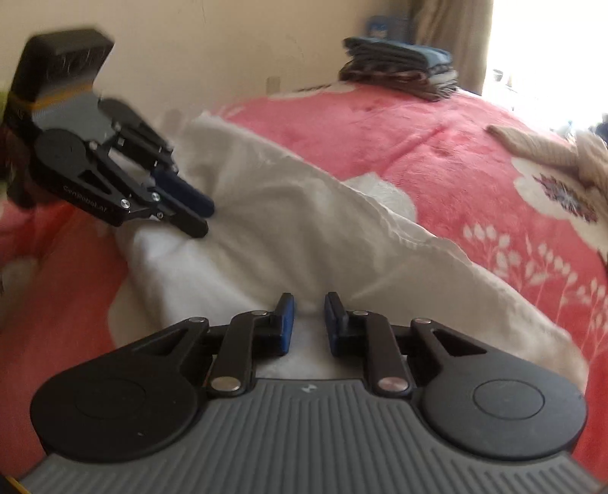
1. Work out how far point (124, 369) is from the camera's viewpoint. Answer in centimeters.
5.5
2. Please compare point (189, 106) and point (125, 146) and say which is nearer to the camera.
point (125, 146)
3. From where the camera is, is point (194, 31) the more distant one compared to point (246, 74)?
Nope
